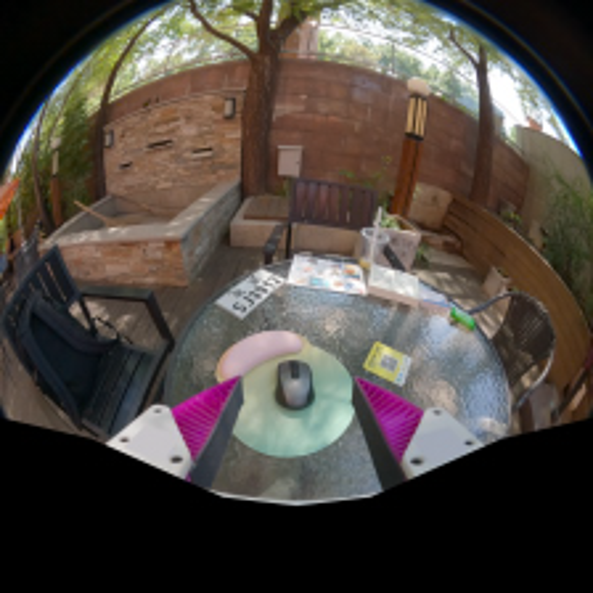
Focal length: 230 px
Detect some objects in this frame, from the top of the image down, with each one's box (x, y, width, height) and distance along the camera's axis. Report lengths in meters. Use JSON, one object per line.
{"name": "black chair", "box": [262, 177, 117, 88], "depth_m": 1.208}
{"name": "clear plastic cup", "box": [360, 228, 29, 42], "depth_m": 0.618}
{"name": "magazine", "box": [286, 254, 82, 42], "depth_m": 0.648}
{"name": "green marker", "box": [450, 307, 27, 24], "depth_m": 0.532}
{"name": "pink wrist rest", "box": [217, 331, 87, 50], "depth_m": 0.389}
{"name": "green mouse pad", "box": [233, 344, 122, 114], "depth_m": 0.307}
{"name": "gray computer mouse", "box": [275, 360, 40, 50], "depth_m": 0.330}

